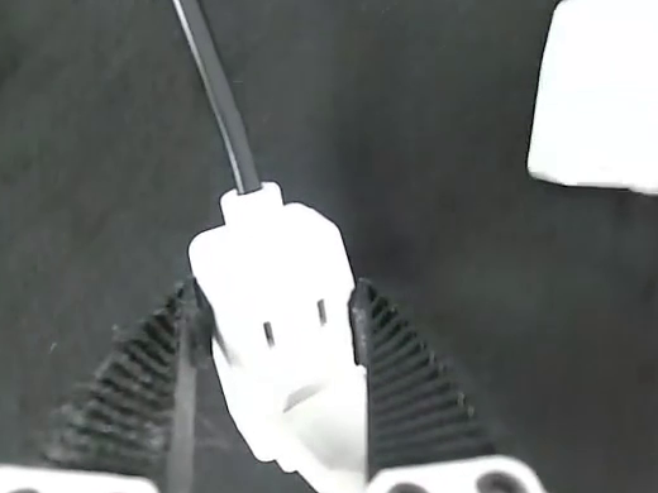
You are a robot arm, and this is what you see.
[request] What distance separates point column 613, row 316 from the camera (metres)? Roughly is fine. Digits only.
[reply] 0.18
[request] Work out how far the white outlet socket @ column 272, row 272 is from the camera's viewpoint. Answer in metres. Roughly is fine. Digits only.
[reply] 0.12
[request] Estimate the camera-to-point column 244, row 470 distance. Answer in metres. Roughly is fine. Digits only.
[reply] 0.18
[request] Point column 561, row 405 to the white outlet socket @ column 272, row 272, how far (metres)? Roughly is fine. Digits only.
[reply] 0.12
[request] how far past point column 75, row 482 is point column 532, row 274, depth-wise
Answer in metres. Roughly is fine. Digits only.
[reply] 0.10
